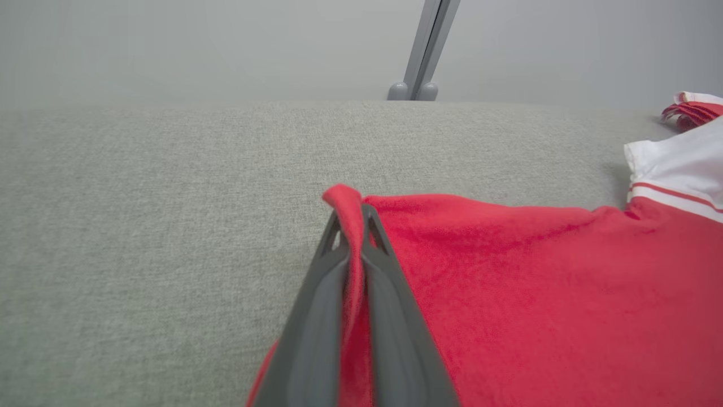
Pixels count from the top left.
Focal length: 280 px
How far from the point at (x=273, y=295) is the shirt at pixel (x=537, y=293)? Answer in cm.
13.6 cm
For this image, determine the depth of the point at (x=73, y=181). Answer in cm.
17.0 cm
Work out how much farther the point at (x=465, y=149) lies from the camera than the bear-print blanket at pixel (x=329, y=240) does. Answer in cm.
bear-print blanket not found
Compute the depth of the point at (x=225, y=85) in camera coordinates. Answer in cm.
52.9 cm
